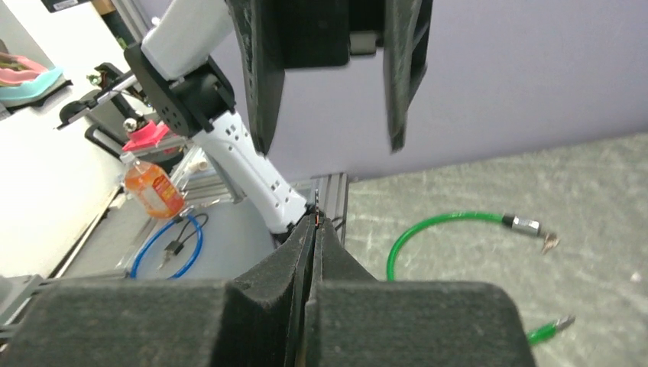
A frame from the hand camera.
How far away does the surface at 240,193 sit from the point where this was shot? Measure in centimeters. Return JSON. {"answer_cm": 88.2}
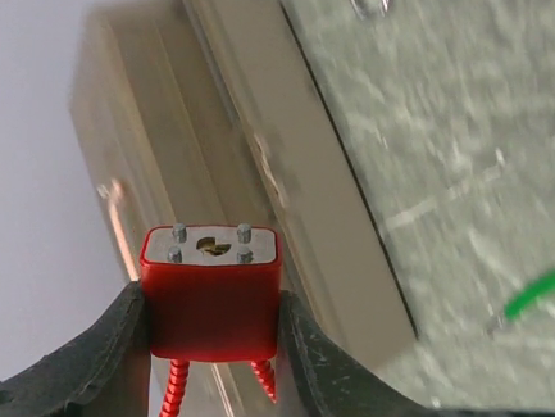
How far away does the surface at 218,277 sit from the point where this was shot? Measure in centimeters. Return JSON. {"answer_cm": 12.4}
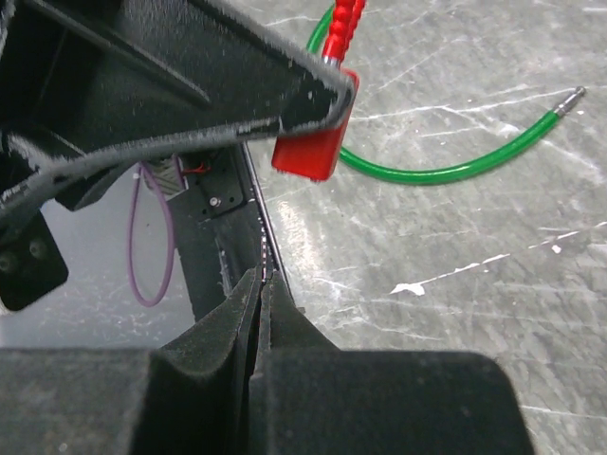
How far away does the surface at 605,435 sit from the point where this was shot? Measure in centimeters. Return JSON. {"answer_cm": 34.8}
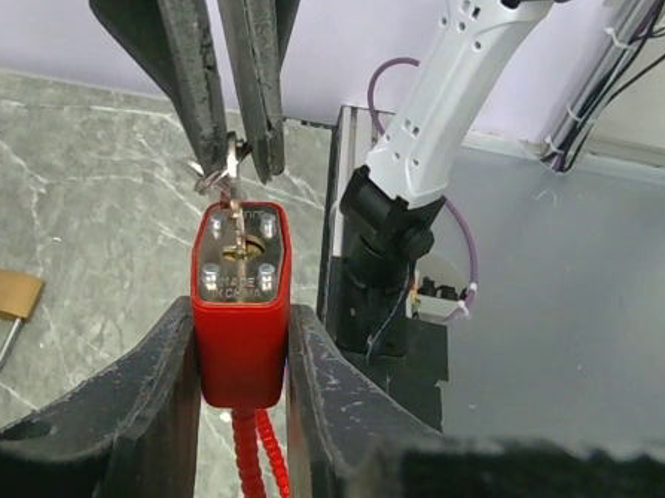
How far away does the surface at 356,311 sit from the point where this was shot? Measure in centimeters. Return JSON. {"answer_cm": 64.8}
